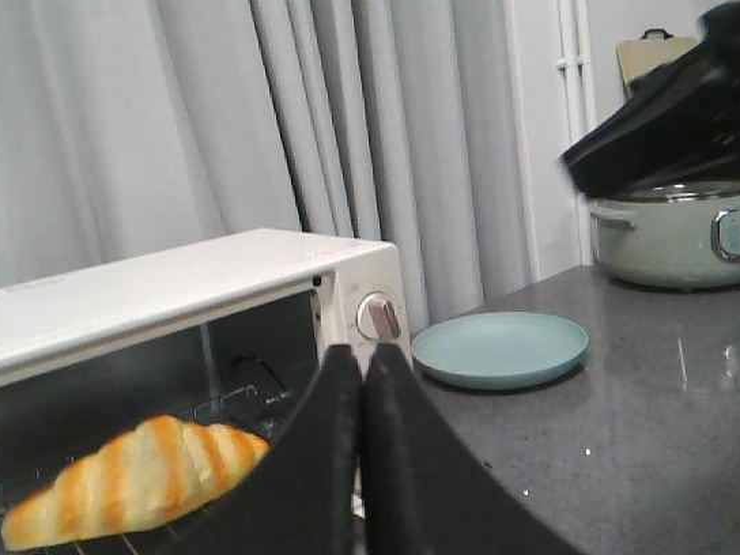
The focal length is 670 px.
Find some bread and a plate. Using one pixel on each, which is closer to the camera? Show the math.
Bread: at (161, 469), depth: about 39.9 cm
Plate: at (493, 350), depth: about 78.6 cm
Depths: 39.9 < 78.6
Closer: bread
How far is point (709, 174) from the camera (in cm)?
26.9
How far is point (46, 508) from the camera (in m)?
0.390
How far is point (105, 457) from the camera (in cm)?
40.4
